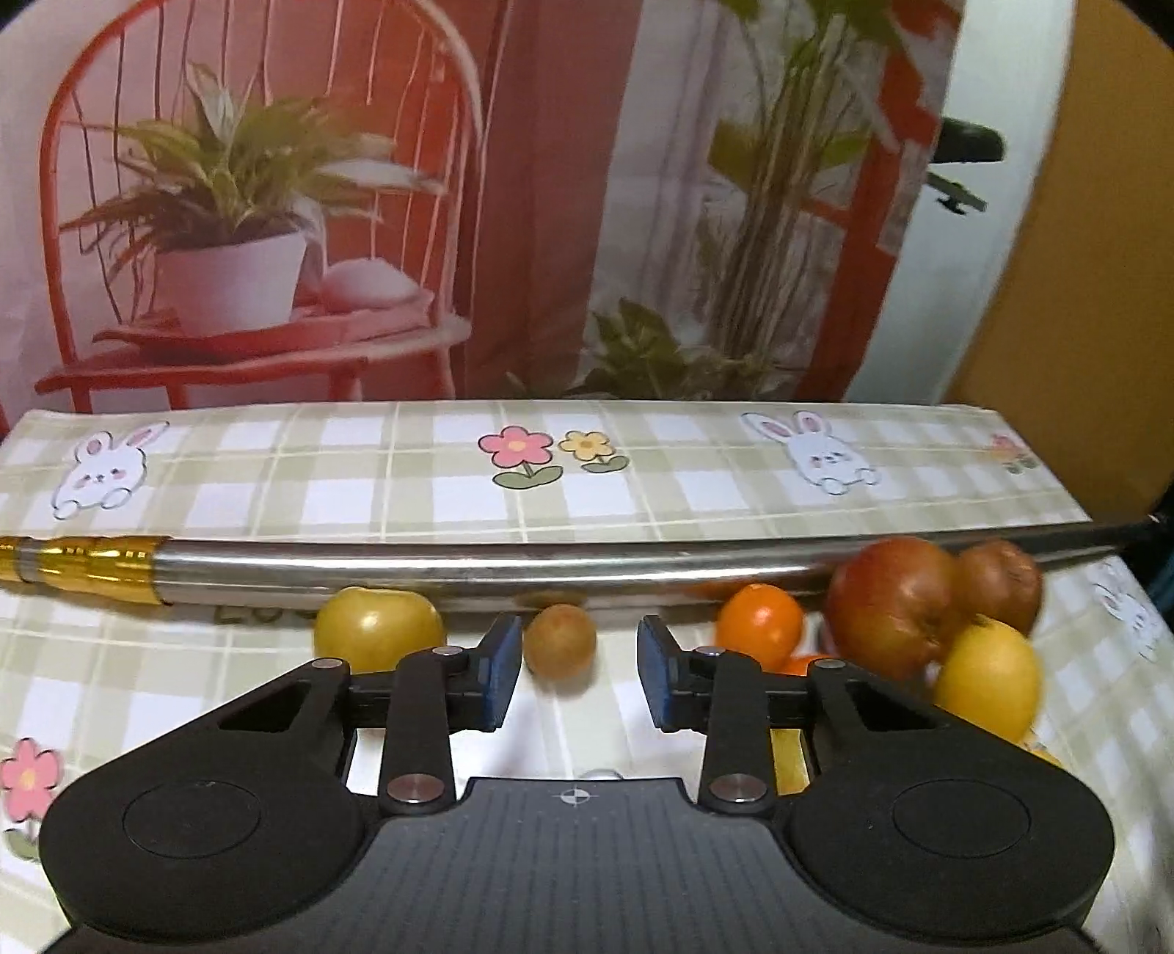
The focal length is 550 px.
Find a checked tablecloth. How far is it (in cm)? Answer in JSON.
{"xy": [439, 500], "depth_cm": 26.1}
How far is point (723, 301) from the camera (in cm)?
54.0
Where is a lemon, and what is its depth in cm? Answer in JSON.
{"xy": [986, 678], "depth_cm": 16.1}
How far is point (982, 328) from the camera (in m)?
0.457
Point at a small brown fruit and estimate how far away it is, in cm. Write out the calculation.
Position in the image: (560, 641)
Opposite edges: (559, 604), (559, 679)
Apparent size = 679 - 604 = 75 px
Physical size ~ 2.7 cm
Depth = focal length * physical size / apparent size = 550 * 2.7 / 75 = 19.8 cm
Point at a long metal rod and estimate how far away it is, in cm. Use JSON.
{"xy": [478, 569], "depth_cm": 20.1}
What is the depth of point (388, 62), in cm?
29.9
